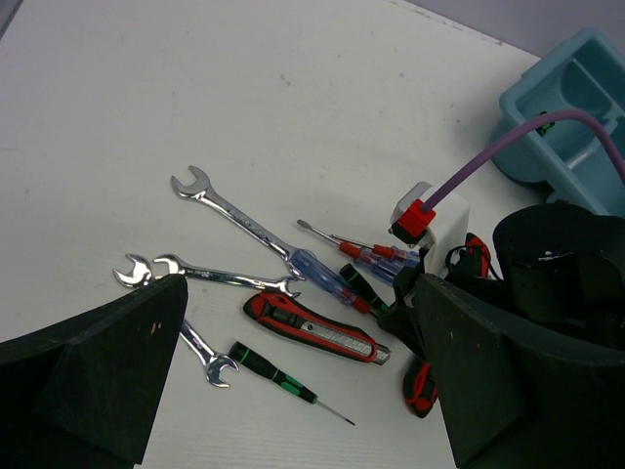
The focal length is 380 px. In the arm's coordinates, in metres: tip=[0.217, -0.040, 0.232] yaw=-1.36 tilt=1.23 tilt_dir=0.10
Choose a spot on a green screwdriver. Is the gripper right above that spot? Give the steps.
Green screwdriver: pixel (241, 354)
Where the gripper would land: (239, 336)
Error right in the image ~ 0.002 m
Error up in the image ~ -0.018 m
Image right, in the arm's axes = (cos(yaw), sin(yaw)) = (cos(-1.36), sin(-1.36)) = (0.209, -0.978)
Image up, in the arm's axes = (-sin(yaw), cos(yaw)) = (0.978, 0.209)
Move = error right * image right + error up * image up = 0.002 * (0.209, -0.978) + (-0.018) * (0.978, 0.209) = (-0.017, -0.006) m
New position = tip + move = (0.217, -0.040) + (-0.017, -0.006) = (0.200, -0.046) m
Length of the move = sqrt((-0.017)**2 + (-0.006)**2) = 0.018 m
Lined up (within 0.02 m)? 0.018 < 0.02, so yes
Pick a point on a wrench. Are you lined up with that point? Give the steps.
Wrench: pixel (200, 191)
Where the gripper would land: (239, 336)
Error right in the image ~ -0.050 m
Error up in the image ~ 0.150 m
Image right, in the arm's axes = (cos(yaw), sin(yaw)) = (cos(-1.36), sin(-1.36)) = (0.209, -0.978)
Image up, in the arm's axes = (-sin(yaw), cos(yaw)) = (0.978, 0.209)
Move = error right * image right + error up * image up = -0.050 * (0.209, -0.978) + 0.150 * (0.978, 0.209) = (0.136, 0.080) m
New position = tip + move = (0.217, -0.040) + (0.136, 0.080) = (0.353, 0.040) m
Length of the move = sqrt(0.136**2 + 0.080**2) = 0.158 m
Lined up (within 0.02 m)? 0.158 >= 0.02, so no
